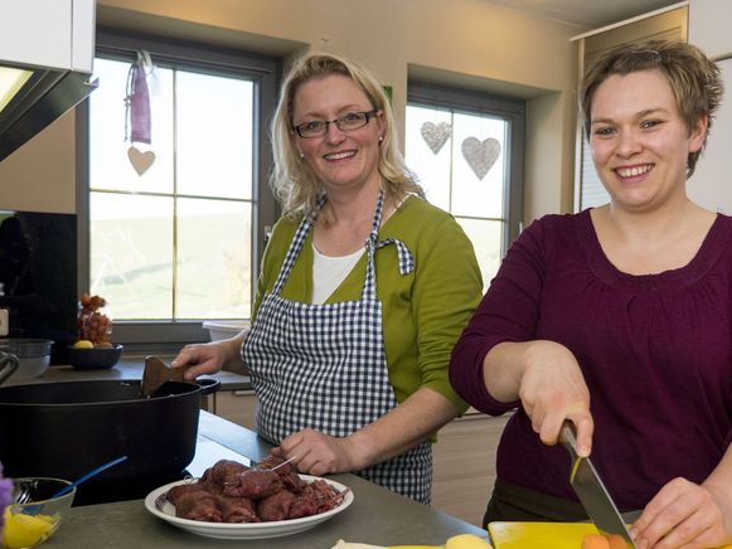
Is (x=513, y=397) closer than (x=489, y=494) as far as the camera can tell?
Yes

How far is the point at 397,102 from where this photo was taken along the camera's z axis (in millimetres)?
3361

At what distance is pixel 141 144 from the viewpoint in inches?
123

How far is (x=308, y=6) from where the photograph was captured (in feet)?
10.4

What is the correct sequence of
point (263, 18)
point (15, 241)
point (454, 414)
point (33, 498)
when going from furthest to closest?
point (263, 18) → point (15, 241) → point (454, 414) → point (33, 498)

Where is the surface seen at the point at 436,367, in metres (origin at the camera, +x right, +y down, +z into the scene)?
(0.11, 0.15, 1.29)

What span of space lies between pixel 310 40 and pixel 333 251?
1886 millimetres

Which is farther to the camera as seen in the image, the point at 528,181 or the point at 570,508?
the point at 528,181

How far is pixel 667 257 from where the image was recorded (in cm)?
118

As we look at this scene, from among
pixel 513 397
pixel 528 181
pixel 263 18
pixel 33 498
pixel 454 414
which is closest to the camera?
pixel 33 498

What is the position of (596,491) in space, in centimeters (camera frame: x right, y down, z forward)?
(22, 21, 77)

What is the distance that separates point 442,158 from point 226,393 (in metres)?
1.72

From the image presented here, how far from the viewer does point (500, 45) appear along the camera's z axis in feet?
12.0

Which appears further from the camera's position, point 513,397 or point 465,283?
point 465,283

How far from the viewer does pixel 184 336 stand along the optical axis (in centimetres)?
326

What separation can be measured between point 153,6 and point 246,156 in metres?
0.74

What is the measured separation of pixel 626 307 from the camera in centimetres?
116

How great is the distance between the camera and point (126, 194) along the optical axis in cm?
315

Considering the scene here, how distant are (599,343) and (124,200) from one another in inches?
93.6

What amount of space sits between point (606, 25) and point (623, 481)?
3.18 meters

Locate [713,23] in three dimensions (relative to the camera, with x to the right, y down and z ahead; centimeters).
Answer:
(136, -99, 309)

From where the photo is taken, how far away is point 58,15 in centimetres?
59

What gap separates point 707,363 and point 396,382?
1.68 ft
